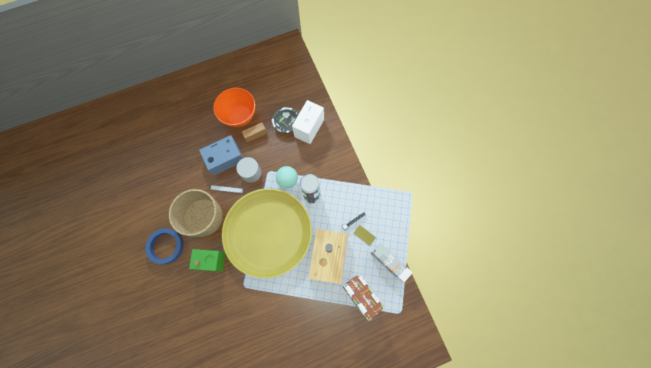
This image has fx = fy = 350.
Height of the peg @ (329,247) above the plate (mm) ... 46 mm
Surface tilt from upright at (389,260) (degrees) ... 89 deg
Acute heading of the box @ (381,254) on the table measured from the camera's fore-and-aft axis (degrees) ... 43 deg
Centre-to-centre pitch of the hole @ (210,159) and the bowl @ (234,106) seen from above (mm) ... 182 mm
